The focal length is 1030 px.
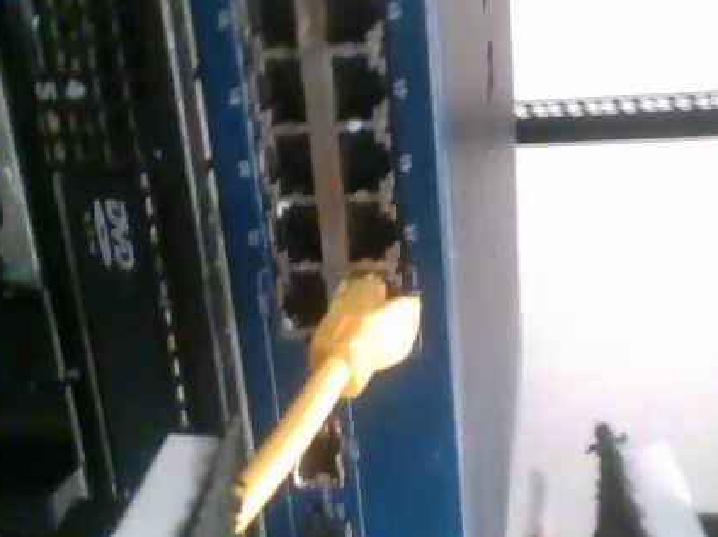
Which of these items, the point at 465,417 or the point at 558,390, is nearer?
the point at 465,417

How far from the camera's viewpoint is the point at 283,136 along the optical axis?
19.9cm

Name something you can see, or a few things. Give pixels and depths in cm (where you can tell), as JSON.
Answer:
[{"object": "yellow-orange cable", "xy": [315, 401]}, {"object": "blue network switch", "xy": [446, 163], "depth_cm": 20.0}]

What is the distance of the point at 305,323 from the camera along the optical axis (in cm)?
21.4

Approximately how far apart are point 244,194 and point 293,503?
0.233ft

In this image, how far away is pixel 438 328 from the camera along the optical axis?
0.685 ft

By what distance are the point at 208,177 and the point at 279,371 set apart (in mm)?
44

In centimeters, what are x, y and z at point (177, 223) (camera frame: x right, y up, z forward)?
(-3.4, 0.9, 19.9)

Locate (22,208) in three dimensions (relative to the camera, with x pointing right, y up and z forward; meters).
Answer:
(-0.063, 0.011, 0.199)

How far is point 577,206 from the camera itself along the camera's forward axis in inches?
100.47

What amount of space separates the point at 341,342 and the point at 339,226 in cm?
3.5

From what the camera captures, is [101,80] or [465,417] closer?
[101,80]

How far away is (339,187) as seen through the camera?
0.661 feet

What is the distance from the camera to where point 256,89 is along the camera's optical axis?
196 mm

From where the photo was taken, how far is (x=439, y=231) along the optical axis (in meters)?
0.20

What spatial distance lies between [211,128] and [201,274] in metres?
0.03

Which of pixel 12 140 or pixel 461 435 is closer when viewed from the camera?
pixel 12 140

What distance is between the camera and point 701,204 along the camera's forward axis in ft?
10.19
